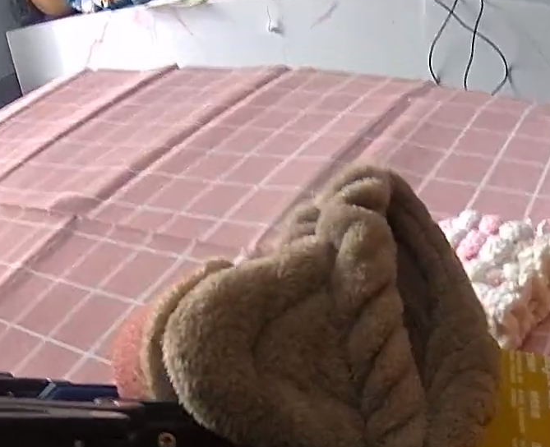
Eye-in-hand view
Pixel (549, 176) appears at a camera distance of 411 mm.
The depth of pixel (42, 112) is 761 mm.
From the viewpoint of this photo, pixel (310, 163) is 479 mm away.
